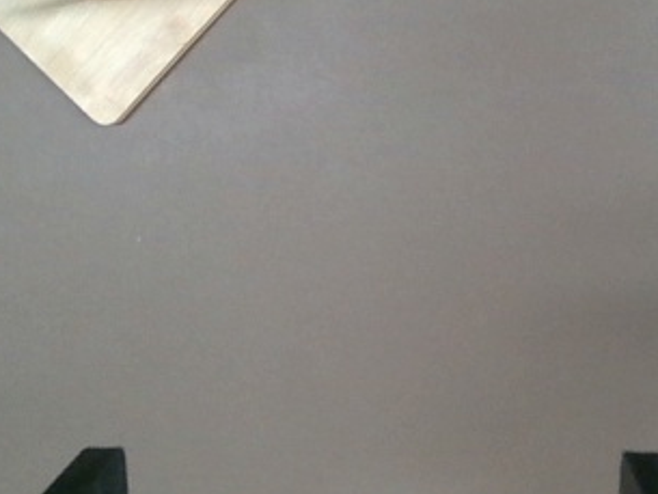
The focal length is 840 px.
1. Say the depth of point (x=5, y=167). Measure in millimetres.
That's 688 mm.
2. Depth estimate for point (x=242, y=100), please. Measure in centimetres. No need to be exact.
About 65 cm from the camera.
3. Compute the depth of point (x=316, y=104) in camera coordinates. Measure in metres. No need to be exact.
0.64 m.
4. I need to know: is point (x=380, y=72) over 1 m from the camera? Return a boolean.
False
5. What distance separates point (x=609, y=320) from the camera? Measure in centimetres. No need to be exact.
The camera is 63 cm from point (x=609, y=320).
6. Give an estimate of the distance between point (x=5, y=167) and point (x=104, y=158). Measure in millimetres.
Roughly 81 mm.
